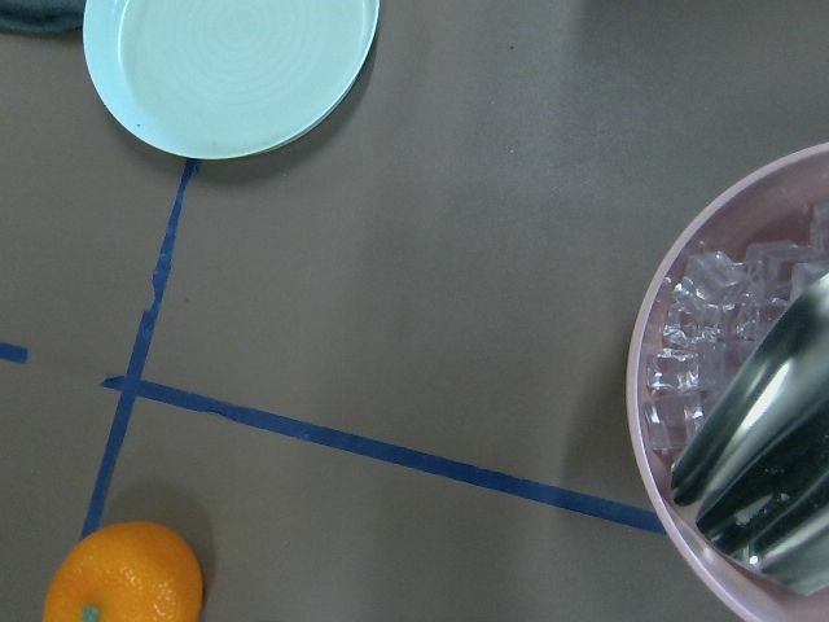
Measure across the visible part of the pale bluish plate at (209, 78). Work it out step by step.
Real span ≈ 16.4 cm
Edges: (92, 79), (354, 79)
Span in the image = 354 − 92 = 262 px
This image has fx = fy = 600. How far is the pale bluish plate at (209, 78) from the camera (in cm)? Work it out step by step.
Distance = focal length × real span ÷ span in the image = 600 × 16.4 ÷ 262 = 37.6 cm
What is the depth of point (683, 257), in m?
0.251
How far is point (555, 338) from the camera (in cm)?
32.7
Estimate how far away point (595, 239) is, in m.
0.330
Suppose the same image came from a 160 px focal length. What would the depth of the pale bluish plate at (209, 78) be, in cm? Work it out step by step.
Distance = focal length × real span ÷ span in the image = 160 × 16.4 ÷ 262 = 10.0 cm
